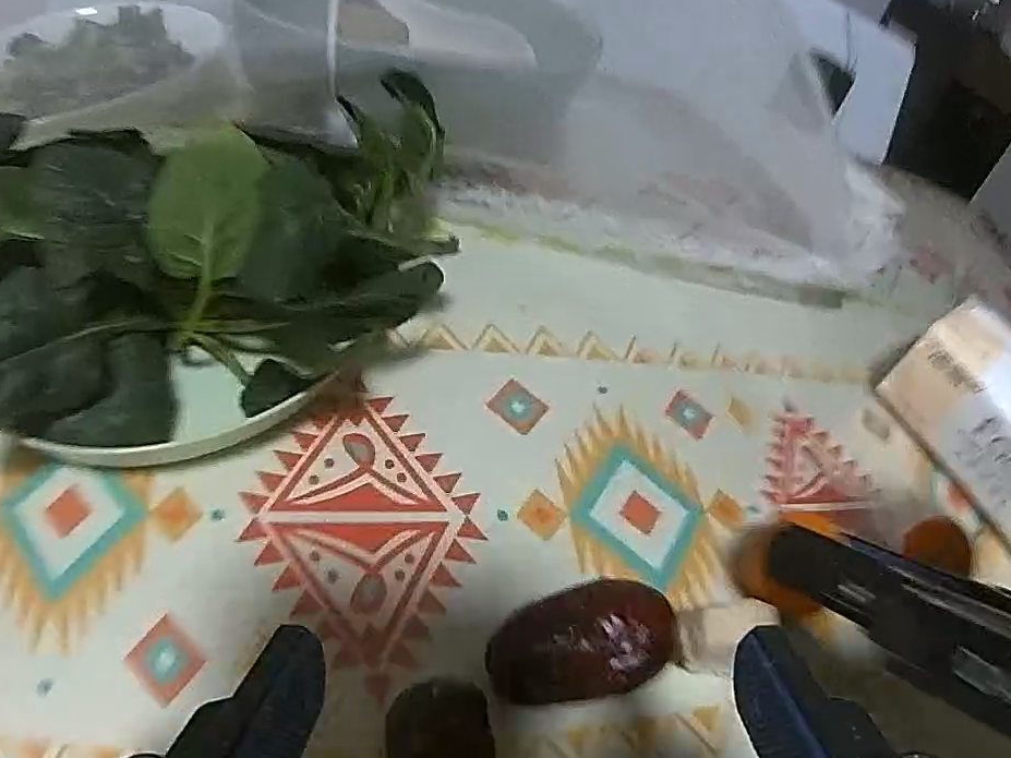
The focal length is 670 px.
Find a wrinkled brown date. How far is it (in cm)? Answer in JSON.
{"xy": [602, 636], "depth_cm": 16.3}
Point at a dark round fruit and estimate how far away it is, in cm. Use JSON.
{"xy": [438, 720], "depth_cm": 14.4}
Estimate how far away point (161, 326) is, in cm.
17.4
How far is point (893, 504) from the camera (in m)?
0.268
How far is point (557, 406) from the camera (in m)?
0.244
